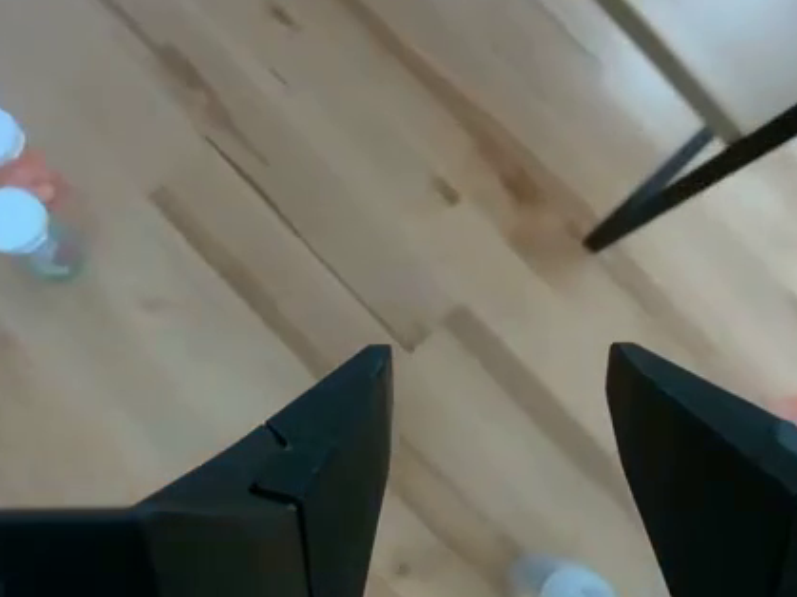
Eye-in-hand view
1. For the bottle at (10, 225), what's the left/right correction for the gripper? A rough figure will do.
left 19 centimetres
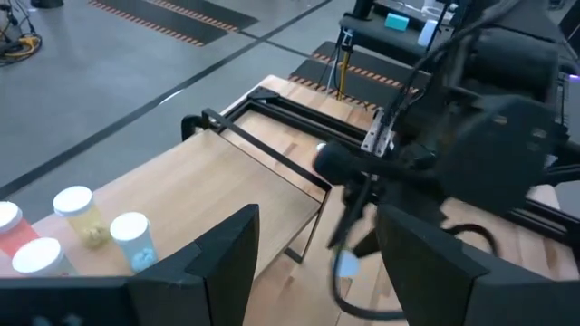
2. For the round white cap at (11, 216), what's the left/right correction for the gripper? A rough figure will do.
left 26 centimetres
